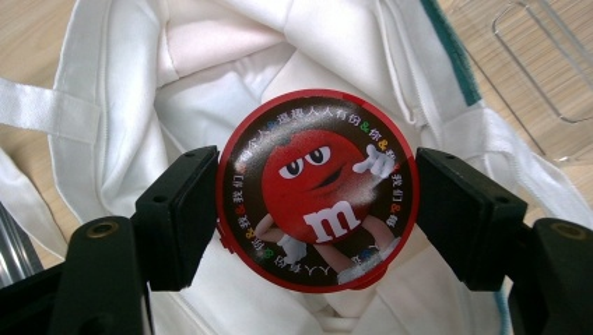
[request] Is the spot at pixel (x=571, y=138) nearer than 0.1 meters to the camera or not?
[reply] no
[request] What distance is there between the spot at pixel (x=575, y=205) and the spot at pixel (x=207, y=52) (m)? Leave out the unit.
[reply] 0.277
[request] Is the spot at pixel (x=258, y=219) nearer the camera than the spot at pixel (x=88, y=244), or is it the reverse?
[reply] spot at pixel (x=88, y=244)
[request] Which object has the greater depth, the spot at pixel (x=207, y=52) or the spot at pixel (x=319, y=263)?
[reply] spot at pixel (x=207, y=52)
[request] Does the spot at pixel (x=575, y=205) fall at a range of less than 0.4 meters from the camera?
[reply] yes
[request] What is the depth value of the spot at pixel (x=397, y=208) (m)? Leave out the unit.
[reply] 0.087
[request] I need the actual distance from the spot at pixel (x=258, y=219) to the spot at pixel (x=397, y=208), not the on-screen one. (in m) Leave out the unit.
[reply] 0.040
